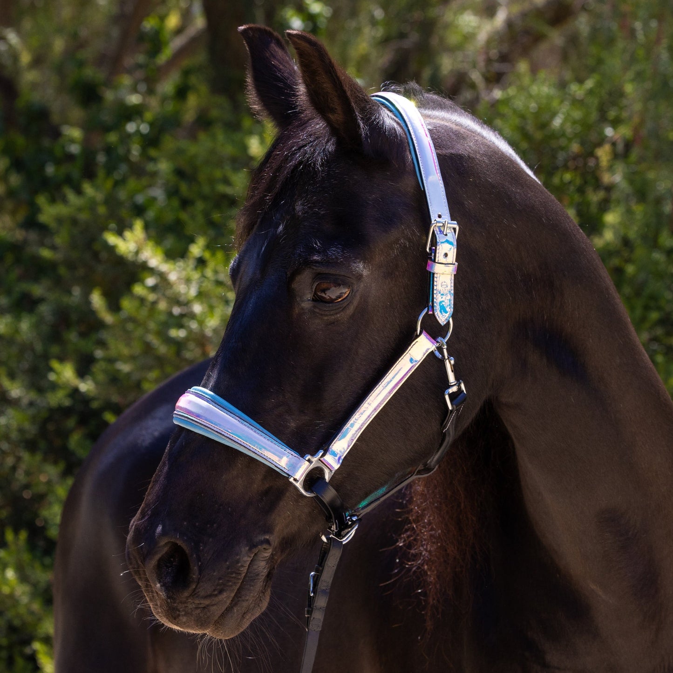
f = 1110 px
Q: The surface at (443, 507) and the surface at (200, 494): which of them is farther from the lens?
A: The surface at (443, 507).
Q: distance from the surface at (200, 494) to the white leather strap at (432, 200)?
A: Approximately 1.4 ft.
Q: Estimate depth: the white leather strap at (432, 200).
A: Approximately 4.1 ft.
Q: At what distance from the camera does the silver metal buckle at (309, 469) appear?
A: Approximately 4.0 ft.
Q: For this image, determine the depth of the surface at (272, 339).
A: Approximately 4.0 ft.
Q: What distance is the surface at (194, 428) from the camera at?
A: Approximately 4.0 ft.
